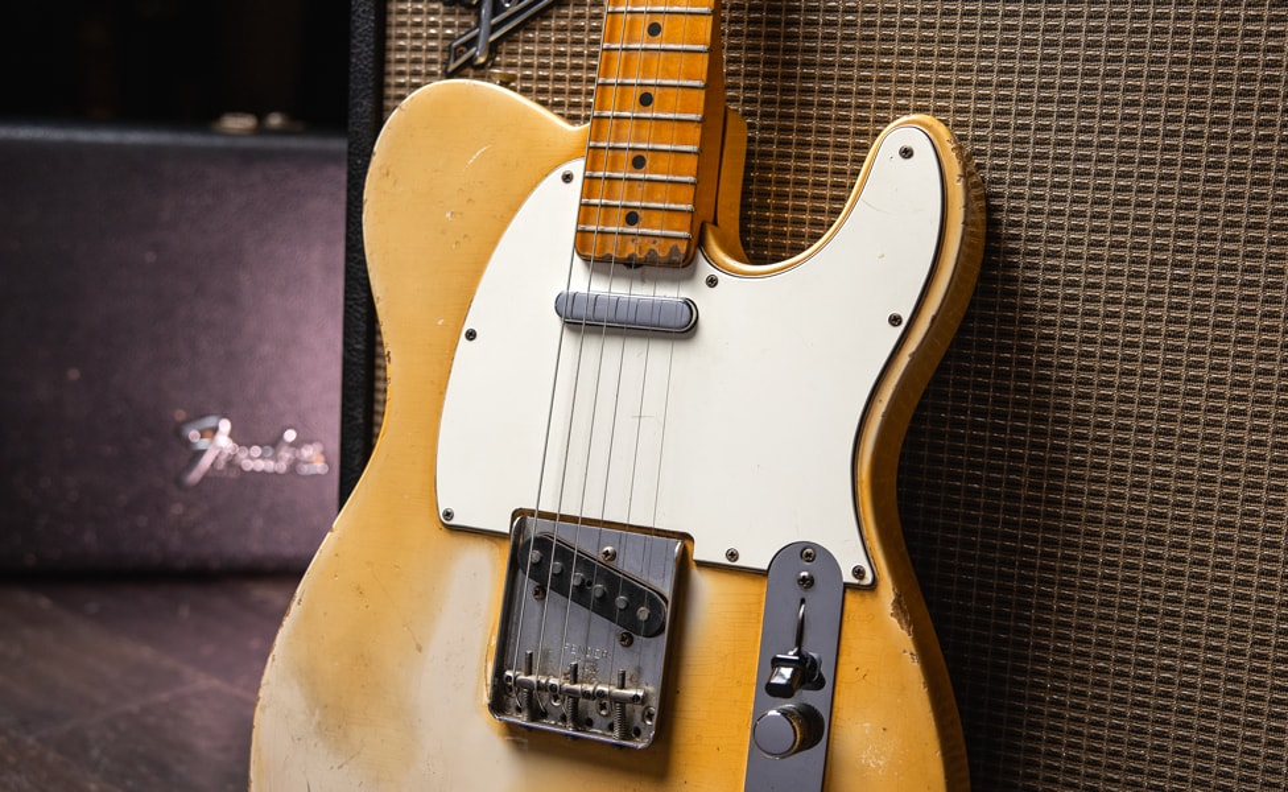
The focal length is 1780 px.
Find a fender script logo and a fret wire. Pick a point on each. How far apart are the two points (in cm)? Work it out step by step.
Fender script logo: at (242, 456), depth ≈ 126.6 cm
Fret wire: at (636, 231), depth ≈ 85.2 cm
Offset across the image ≈ 30.7 cm
Depth offset = 126.6 - 85.2 = 41.4 cm
Straight-line distance = √(offset across the image² + depth offset²) = √(30.7² + 41.4²) = 51.5 cm
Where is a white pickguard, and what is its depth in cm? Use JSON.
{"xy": [690, 394], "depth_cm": 83.7}
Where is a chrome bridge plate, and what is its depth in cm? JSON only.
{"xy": [583, 630], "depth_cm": 83.9}
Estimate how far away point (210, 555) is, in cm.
127.6
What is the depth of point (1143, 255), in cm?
87.3
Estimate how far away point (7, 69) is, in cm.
170.8
